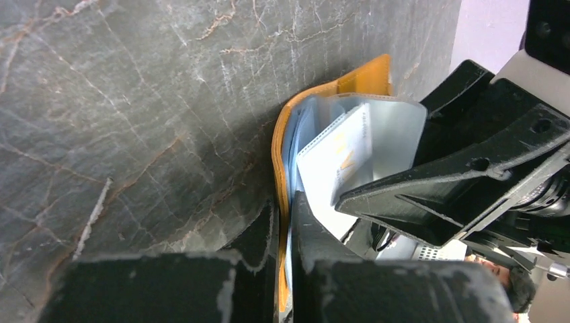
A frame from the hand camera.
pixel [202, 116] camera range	5 in
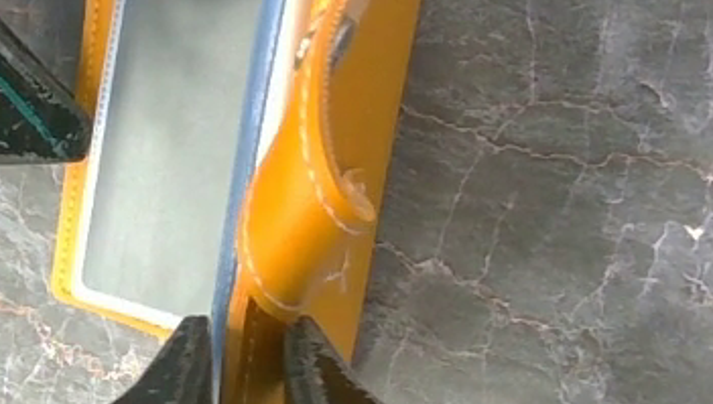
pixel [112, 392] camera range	9 in
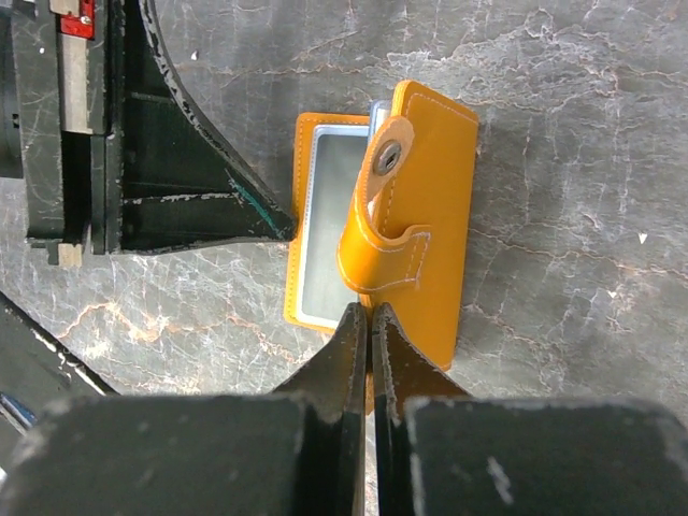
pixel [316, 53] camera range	9 in
